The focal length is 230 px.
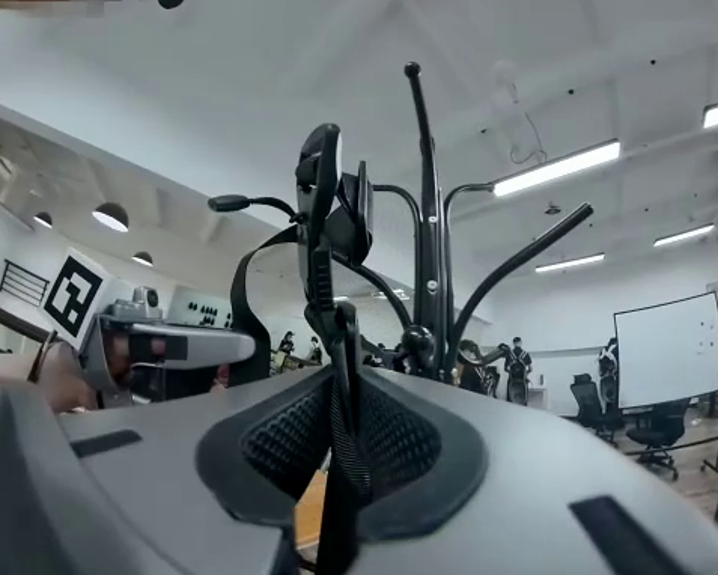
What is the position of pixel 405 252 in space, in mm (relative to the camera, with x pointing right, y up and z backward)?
(582, 434, -2770)

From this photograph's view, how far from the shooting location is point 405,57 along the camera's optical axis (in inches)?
56.94

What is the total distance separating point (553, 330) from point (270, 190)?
5.15 meters

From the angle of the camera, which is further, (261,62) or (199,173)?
(261,62)

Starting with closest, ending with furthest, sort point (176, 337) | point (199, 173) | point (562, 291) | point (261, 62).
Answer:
point (176, 337)
point (199, 173)
point (261, 62)
point (562, 291)

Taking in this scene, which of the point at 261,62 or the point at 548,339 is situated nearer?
the point at 261,62

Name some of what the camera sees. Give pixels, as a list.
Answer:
- buckle (328, 205)

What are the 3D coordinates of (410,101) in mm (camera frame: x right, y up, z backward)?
(548, 1890, -1861)

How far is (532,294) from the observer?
13.208 feet

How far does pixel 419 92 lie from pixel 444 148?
2.62 m

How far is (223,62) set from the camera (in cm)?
139.9

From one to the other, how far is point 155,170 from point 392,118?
2.28 meters

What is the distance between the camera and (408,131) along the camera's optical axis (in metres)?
2.21

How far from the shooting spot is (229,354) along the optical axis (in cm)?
15.8

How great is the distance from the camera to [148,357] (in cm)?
13.4

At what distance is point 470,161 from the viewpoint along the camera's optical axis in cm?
236.6

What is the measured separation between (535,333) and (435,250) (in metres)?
5.03

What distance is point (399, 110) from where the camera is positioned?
77.63 inches
